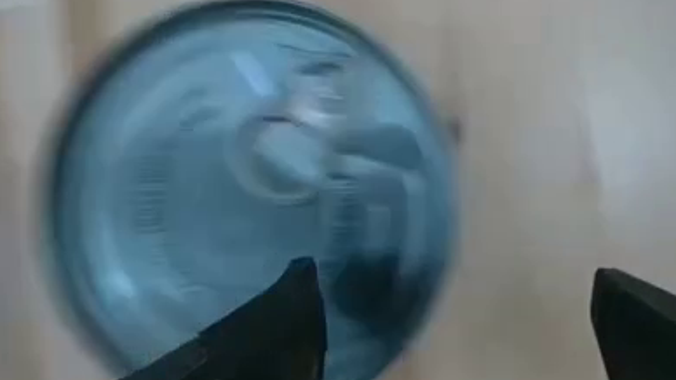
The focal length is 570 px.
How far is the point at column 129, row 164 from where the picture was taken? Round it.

About 13 centimetres from the camera.

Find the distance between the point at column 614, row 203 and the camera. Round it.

Around 13 centimetres.

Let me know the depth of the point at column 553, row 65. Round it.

It's 14 centimetres away.

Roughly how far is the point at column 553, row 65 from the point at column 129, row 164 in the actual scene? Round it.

I'd say 10 centimetres.

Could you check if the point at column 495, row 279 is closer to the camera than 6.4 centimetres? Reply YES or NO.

NO

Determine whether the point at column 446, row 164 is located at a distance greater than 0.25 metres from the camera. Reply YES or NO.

NO

